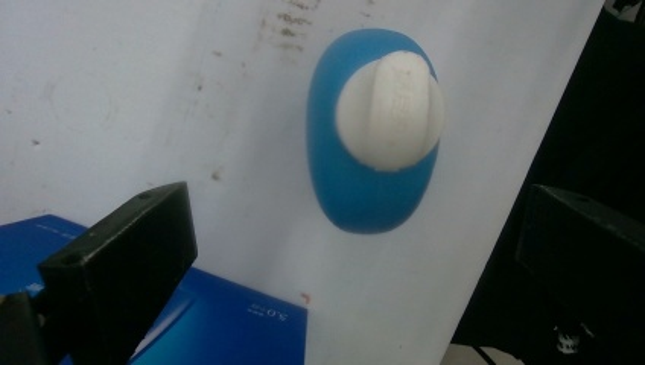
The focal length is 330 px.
[request] The blue box at (224, 324) is the destination. Which way should the white cap at (390, 101) be pushed: left or right?
[reply] left
[request] If someone dragged the white cap at (390, 101) to the blue box at (224, 324), would that drag bring the object closer to the camera or farther from it?
[reply] farther
[request] Toward the white cap at (390, 101), does the blue box at (224, 324) need to move up or down in the image?
[reply] up
[request] Is the white cap at (390, 101) more than 42 mm in width? Return a boolean.
[reply] False
